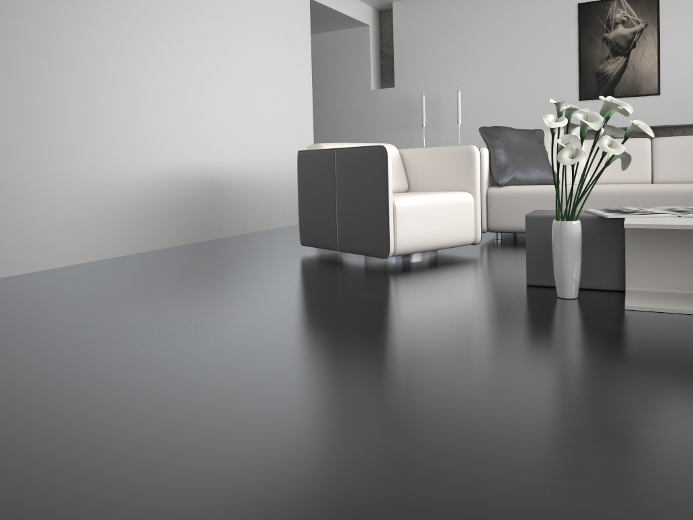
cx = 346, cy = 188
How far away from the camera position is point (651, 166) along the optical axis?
169 inches

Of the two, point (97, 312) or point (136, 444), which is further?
point (97, 312)

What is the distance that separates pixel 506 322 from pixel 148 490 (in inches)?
53.3

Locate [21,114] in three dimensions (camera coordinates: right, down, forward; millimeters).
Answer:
(-1807, -410, 3319)

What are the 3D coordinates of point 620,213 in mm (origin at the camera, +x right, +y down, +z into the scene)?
(1121, 103, 2441)

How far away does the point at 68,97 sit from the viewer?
358cm

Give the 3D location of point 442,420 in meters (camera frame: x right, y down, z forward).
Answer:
(0.21, 0.50, 1.28)

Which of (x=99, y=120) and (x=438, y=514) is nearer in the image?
(x=438, y=514)

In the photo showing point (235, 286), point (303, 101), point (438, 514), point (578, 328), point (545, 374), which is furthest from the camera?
point (303, 101)

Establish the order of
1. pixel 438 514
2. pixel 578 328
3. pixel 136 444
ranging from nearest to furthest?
pixel 438 514 → pixel 136 444 → pixel 578 328

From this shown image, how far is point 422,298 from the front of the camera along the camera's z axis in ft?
8.00

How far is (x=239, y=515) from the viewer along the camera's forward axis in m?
0.95

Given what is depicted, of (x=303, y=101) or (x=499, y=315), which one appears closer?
(x=499, y=315)

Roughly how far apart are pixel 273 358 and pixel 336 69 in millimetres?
6128

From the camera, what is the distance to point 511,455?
112 centimetres

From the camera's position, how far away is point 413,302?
7.78 feet

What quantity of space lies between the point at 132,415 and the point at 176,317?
0.90m

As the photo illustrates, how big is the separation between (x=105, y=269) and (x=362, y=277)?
153 centimetres

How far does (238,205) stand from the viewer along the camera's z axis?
5.00 m

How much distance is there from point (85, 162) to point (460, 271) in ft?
7.74

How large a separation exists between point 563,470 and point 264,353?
950 millimetres

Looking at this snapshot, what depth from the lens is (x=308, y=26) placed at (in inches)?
237

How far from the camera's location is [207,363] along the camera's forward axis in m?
1.69
